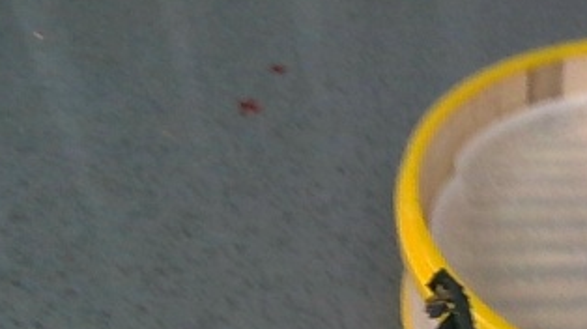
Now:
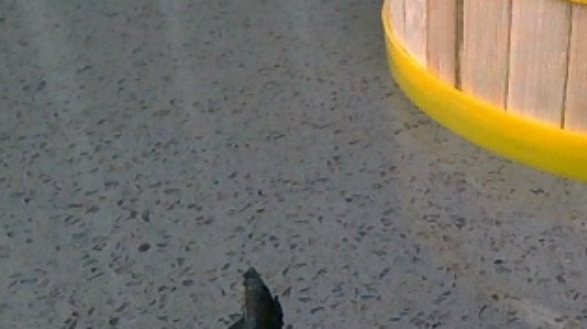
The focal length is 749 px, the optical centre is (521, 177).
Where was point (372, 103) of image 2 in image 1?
out of view
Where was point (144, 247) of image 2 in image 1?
out of view
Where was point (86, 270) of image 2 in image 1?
out of view
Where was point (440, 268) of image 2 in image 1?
out of view
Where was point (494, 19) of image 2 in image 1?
out of view
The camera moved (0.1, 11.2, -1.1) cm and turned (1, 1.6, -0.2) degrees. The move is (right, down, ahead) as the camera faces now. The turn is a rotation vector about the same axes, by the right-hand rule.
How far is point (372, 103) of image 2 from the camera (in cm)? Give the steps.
In image 1: out of view, so can't triangulate
Depth ≈ 25.4 cm
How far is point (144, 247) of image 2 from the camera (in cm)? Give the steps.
In image 1: out of view, so can't triangulate
Depth ≈ 18.4 cm
